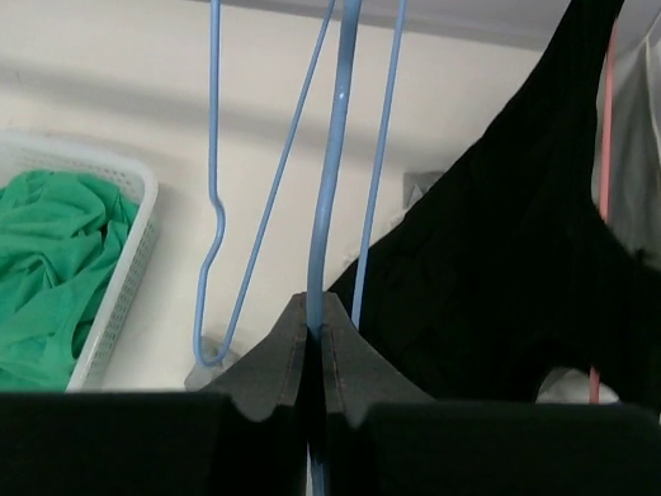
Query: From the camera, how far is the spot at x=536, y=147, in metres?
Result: About 0.378 m
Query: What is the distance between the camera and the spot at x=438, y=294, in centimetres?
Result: About 48.8 cm
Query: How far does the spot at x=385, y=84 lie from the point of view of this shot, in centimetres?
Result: About 63.9 cm
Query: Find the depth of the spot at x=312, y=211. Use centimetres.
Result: About 59.2 cm
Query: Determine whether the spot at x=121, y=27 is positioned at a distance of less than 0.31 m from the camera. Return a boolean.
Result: False
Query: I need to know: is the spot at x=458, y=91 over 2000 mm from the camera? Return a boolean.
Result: False
